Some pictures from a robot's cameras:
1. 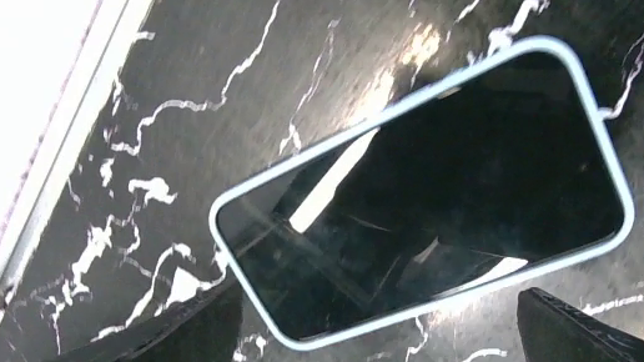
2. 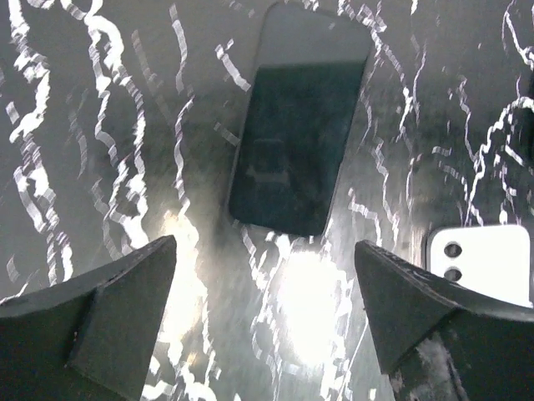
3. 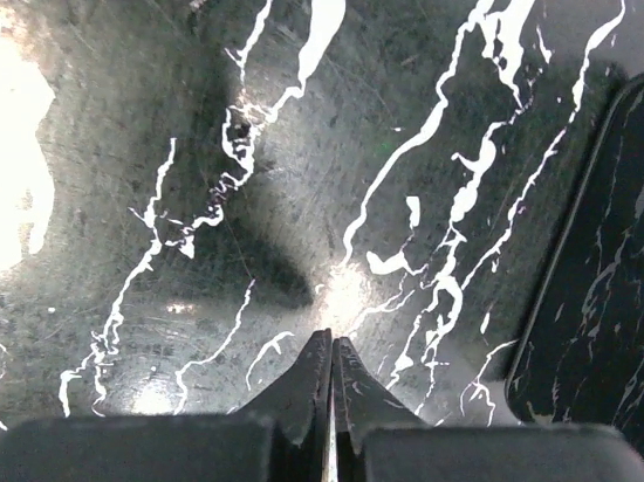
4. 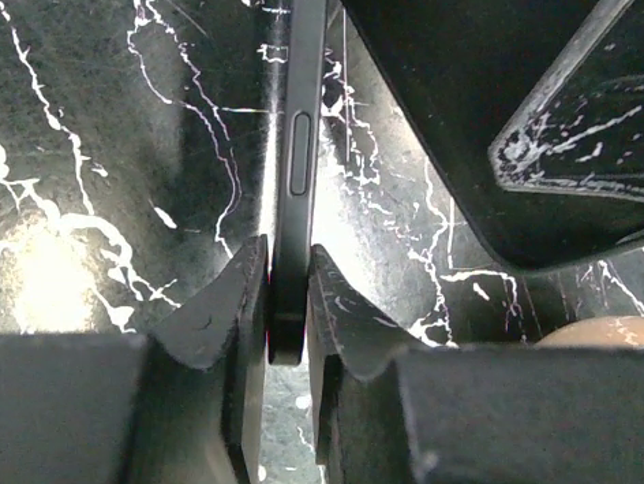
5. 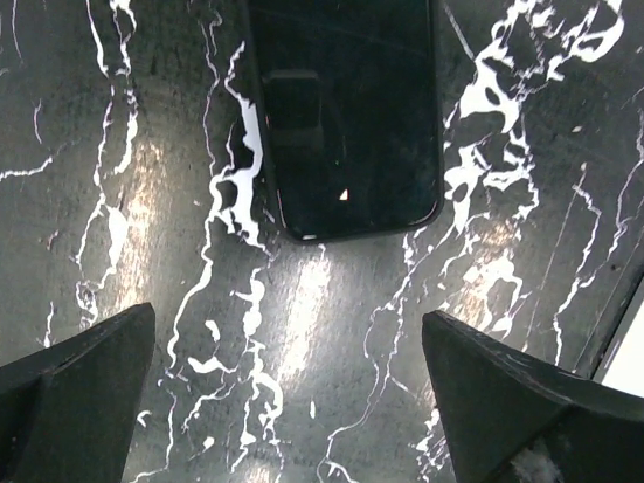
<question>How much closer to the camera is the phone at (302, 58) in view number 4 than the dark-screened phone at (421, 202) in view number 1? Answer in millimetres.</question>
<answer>60 mm</answer>
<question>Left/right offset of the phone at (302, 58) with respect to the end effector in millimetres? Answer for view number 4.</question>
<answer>3 mm right</answer>
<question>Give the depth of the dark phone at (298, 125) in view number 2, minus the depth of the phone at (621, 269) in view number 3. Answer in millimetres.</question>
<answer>61 mm</answer>
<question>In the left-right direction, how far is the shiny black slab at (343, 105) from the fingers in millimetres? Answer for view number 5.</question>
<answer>21 mm right</answer>
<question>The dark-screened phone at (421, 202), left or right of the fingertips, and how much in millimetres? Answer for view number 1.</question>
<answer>15 mm right</answer>
